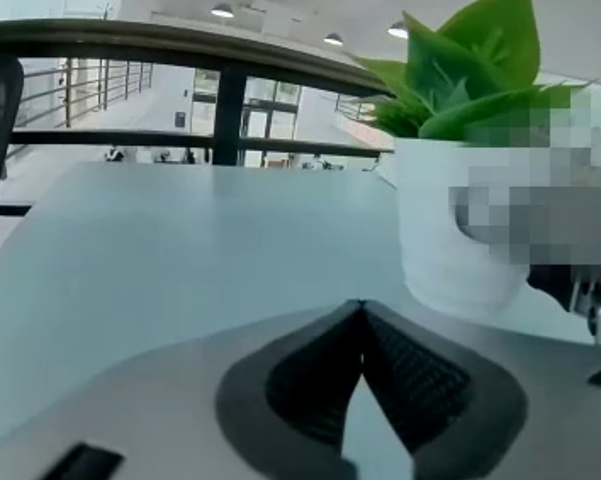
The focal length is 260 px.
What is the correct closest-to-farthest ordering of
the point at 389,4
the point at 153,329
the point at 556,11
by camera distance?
1. the point at 153,329
2. the point at 556,11
3. the point at 389,4

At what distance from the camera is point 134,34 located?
357 millimetres

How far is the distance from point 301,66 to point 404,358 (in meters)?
0.595

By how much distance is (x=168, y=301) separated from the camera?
0.784ft

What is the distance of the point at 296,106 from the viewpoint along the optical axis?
7.362 m

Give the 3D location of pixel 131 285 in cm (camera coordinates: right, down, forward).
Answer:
(-16.4, 5.0, 24.2)

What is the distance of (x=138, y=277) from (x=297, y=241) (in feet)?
0.625

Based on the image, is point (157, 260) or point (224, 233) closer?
point (157, 260)

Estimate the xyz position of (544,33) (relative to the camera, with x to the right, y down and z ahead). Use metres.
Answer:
(3.613, -2.975, 1.897)

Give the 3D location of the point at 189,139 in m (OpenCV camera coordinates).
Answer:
(-0.268, -0.221, 0.561)

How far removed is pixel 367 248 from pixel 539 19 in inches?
195.77

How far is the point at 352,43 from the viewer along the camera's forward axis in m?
5.549

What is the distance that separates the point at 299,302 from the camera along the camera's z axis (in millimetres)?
263

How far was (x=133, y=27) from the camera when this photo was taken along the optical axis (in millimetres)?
351

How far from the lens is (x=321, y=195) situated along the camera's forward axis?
19.02 inches

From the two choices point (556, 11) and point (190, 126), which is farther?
point (190, 126)

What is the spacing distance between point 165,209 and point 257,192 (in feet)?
0.514

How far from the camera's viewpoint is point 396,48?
4.846 m

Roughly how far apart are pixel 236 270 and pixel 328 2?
23.125 ft

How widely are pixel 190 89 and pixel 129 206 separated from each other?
7.450 m

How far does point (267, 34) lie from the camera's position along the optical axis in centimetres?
507.5

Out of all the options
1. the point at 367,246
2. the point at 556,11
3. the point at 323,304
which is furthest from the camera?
the point at 556,11
